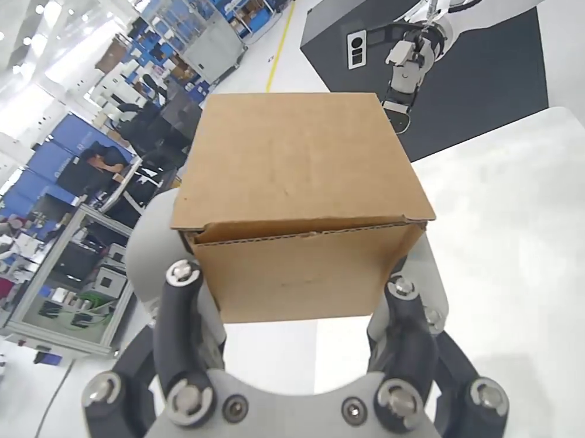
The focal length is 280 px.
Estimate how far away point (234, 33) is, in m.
6.007
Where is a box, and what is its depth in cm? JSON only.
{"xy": [297, 223], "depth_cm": 8.5}
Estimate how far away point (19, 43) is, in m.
5.202
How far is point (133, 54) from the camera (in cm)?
556.1
